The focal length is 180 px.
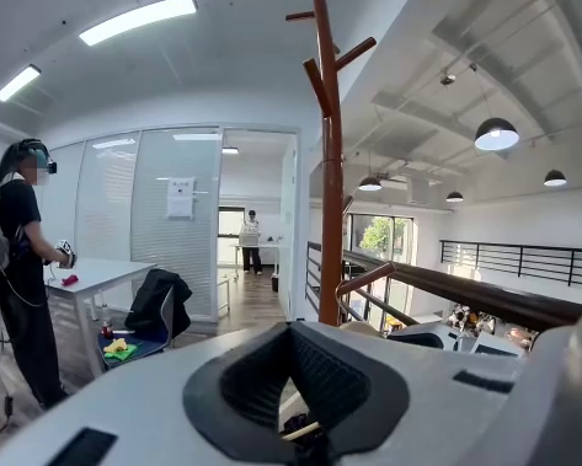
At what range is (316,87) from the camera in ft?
0.770

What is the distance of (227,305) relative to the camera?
7.998ft

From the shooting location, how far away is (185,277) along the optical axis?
1989mm

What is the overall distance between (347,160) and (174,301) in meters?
4.911

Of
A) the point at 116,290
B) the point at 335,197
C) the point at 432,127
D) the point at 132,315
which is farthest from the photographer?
the point at 432,127

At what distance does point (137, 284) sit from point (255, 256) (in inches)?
108.34

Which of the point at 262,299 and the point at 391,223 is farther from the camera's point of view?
the point at 391,223

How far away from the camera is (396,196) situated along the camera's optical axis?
4474mm

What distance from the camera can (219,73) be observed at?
6.280 feet

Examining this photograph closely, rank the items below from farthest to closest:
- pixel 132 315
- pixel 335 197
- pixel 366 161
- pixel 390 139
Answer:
pixel 366 161
pixel 390 139
pixel 132 315
pixel 335 197

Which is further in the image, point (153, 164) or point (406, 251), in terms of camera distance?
point (406, 251)

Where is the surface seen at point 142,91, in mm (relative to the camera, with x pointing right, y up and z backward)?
(-2097, 2023, -1807)

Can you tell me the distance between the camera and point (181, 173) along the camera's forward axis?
6.430ft

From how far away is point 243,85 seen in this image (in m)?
1.983

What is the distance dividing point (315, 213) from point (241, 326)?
366.9cm

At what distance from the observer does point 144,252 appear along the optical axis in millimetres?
1913

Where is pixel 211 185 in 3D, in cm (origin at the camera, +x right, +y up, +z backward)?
(-92.2, 55.8, -201.1)

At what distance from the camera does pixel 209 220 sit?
2016mm

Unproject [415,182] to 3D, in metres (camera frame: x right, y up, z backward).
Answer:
(2.966, 1.200, -3.913)

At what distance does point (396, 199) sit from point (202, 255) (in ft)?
15.316

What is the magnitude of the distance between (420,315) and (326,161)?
5.405m

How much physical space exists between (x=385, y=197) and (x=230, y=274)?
432.6cm

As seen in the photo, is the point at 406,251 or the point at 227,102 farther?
the point at 406,251
